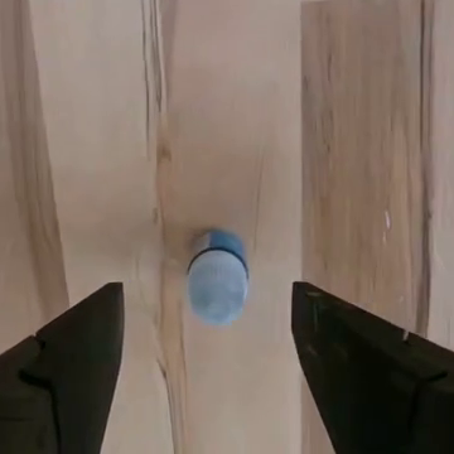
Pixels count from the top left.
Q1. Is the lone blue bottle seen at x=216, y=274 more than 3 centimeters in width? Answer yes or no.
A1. No

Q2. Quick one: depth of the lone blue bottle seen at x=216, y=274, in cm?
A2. 11.4 centimeters from the camera.

